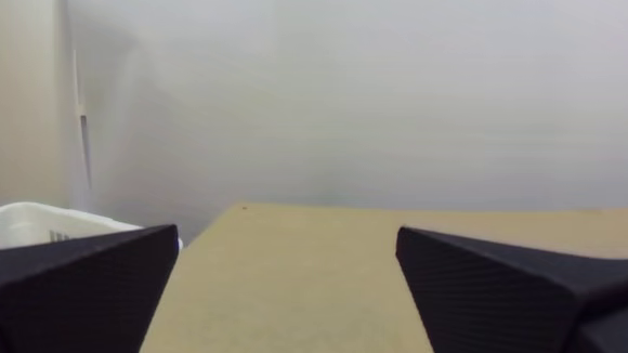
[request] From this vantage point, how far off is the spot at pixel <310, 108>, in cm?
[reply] 62.4 cm
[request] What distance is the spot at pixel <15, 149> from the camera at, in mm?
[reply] 723 mm
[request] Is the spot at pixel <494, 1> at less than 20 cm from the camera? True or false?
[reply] False
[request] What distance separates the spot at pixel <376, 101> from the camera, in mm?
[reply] 605 mm
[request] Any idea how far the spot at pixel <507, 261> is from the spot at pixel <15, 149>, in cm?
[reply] 102.9 cm
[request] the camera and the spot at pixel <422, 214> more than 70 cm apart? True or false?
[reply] False
